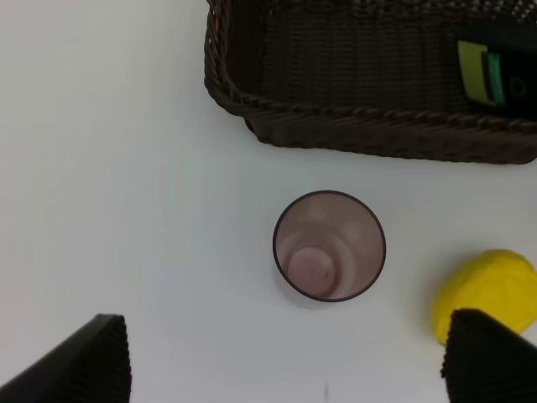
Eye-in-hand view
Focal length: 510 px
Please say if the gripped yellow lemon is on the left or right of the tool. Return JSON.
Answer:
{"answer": "right"}
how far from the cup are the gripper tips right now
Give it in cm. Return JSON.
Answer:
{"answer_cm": 28.7}
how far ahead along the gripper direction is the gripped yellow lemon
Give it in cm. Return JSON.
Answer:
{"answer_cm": 19.5}
